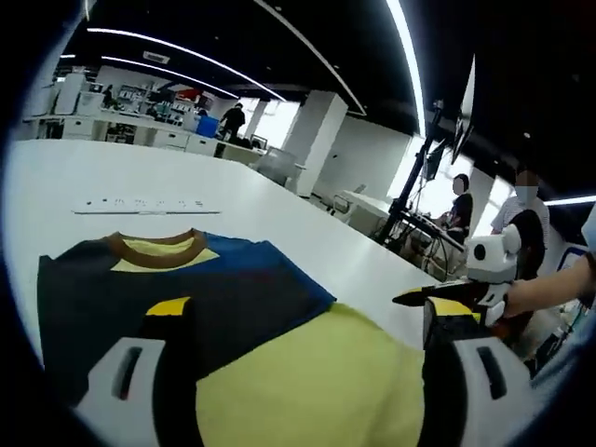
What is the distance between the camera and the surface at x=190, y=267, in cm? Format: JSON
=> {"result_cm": 18.8}
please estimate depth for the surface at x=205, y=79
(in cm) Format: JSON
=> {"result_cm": 427.7}
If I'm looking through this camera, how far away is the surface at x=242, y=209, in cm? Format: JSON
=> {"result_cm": 42.5}
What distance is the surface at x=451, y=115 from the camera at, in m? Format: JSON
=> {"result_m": 2.443}
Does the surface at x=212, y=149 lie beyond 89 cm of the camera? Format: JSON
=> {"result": true}
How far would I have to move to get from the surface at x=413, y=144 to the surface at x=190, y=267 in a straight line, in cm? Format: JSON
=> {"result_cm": 497.6}
